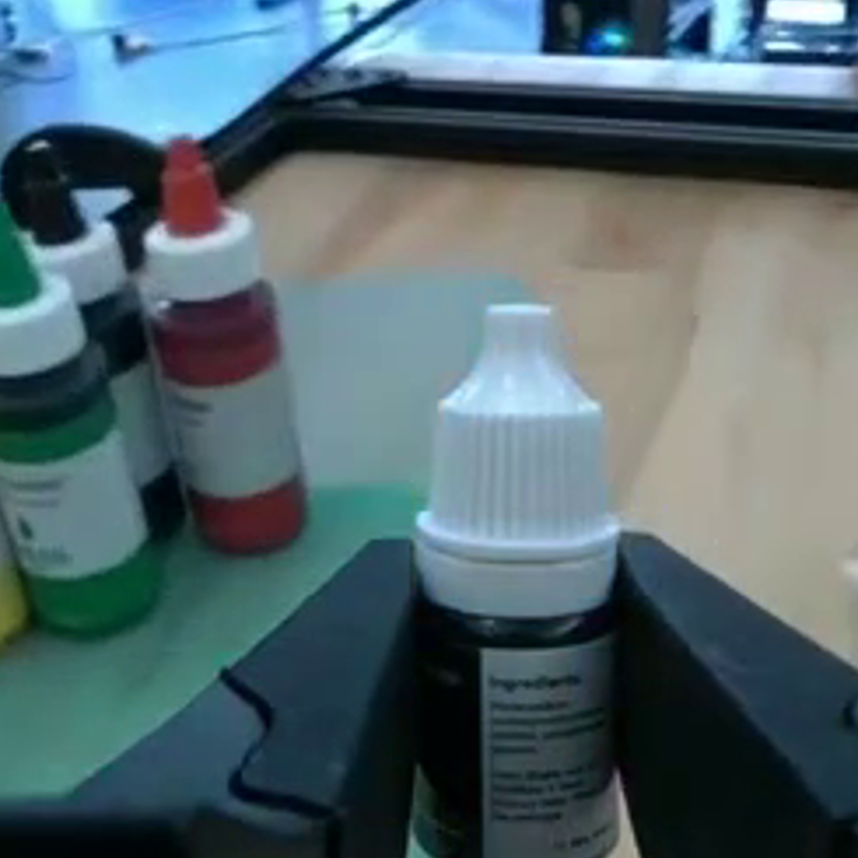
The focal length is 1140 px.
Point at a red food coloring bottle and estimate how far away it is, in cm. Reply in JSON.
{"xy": [218, 344], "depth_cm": 29.6}
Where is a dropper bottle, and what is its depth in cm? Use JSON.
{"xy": [516, 523], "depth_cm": 9.3}
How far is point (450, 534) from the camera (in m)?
0.10
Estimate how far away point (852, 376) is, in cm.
38.9
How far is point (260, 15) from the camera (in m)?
3.98
